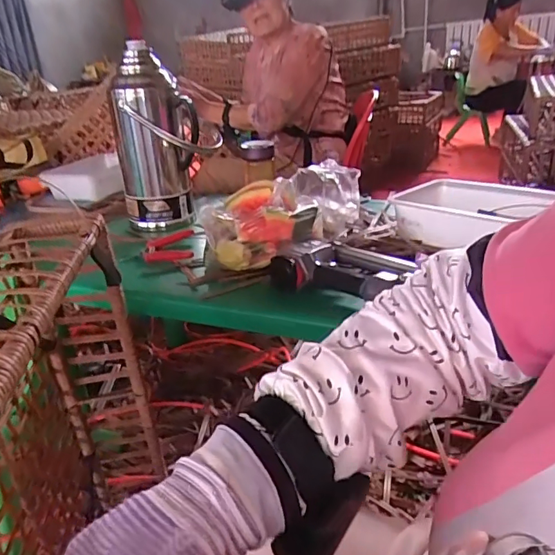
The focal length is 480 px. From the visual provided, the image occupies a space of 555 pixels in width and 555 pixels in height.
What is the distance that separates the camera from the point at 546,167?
6.215 feet

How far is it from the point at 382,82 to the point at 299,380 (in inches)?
105.65

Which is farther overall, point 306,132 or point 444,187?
point 306,132

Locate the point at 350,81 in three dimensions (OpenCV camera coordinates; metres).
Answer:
(0.380, -1.019, 2.493)

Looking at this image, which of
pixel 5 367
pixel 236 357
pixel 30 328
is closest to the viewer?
pixel 5 367

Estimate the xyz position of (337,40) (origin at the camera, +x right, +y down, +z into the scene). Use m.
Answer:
(0.290, -1.153, 2.337)

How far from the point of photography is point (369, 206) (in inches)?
44.85

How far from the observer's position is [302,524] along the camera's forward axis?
0.27 metres

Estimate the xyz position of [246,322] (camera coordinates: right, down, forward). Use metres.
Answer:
(-0.048, 0.071, 0.749)

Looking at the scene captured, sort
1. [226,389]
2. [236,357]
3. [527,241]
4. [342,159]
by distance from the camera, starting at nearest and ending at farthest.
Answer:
[527,241], [226,389], [236,357], [342,159]

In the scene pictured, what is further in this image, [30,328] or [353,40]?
[353,40]

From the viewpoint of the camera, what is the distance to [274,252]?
811 mm

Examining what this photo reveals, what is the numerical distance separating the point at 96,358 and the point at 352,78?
2.16 metres

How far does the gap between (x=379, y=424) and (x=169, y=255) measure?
2.300 ft

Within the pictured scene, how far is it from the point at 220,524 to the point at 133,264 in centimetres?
75.2

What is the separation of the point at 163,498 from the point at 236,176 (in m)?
1.52

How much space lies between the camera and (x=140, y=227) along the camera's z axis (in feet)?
3.64

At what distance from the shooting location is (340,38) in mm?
2355

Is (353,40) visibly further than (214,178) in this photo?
Yes

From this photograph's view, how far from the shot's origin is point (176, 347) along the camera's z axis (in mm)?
1545

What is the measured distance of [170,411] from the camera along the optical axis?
1209 mm

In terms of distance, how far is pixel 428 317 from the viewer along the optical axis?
0.30m

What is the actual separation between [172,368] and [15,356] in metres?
1.15
